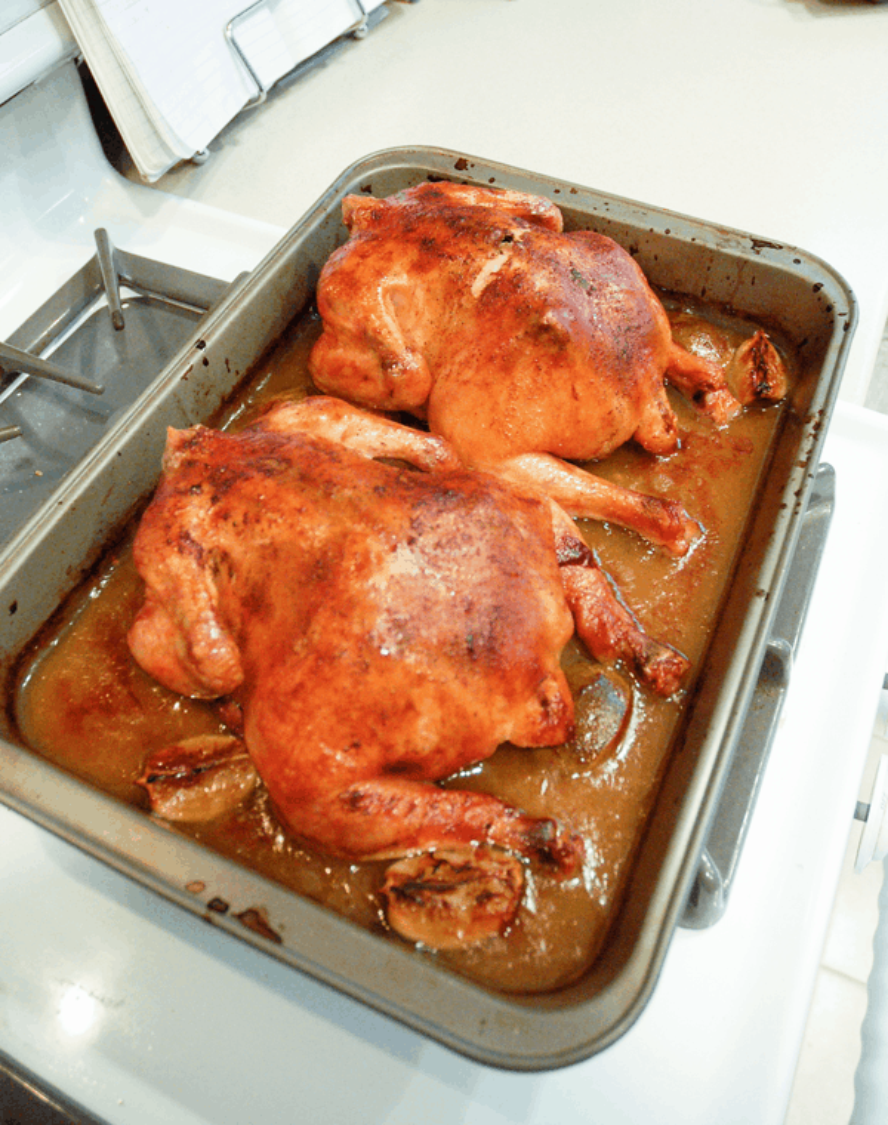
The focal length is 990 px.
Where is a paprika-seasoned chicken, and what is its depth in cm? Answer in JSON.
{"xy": [509, 342], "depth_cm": 51.5}
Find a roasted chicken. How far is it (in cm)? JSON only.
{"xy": [355, 629], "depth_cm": 42.8}
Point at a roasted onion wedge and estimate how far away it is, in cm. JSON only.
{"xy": [453, 896], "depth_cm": 41.7}
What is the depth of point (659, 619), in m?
0.51
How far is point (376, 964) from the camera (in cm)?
37.3
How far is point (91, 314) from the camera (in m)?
0.66
